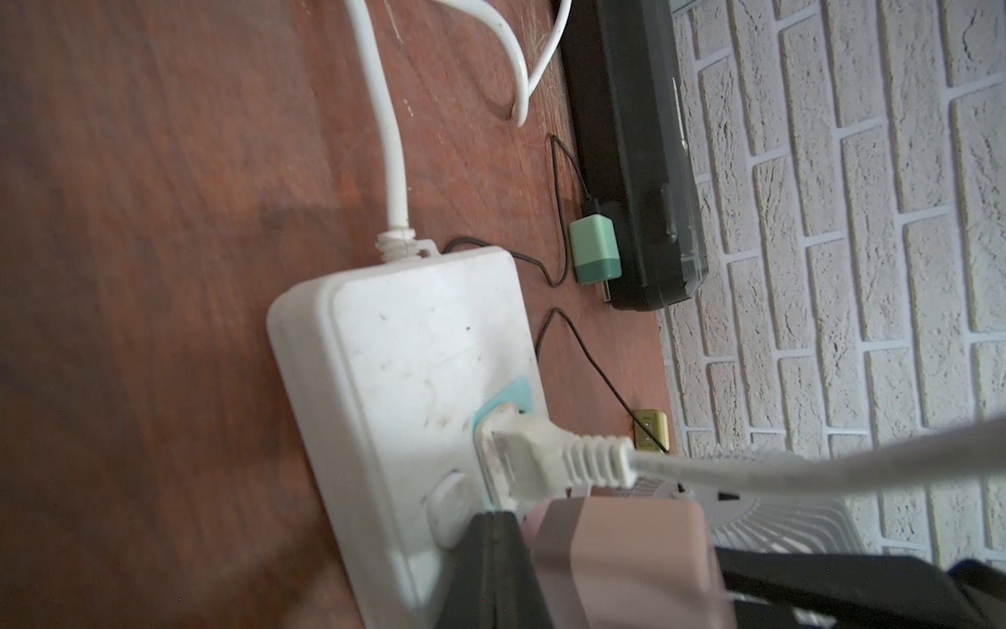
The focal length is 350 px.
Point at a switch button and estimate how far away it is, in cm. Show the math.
Pixel: (449, 506)
Opposite edges: (430, 531), (473, 486)
Apparent size = √((473 - 430)² + (531 - 486)²) = 62 px
Real size ≈ 1.6 cm
Distance = focal length × real size / apparent size = 350 × 1.6 / 62 = 9.0 cm
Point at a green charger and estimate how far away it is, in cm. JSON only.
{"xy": [594, 247], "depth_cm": 25.8}
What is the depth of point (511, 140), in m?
0.200
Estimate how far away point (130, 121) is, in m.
0.068
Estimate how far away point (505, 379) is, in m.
0.117
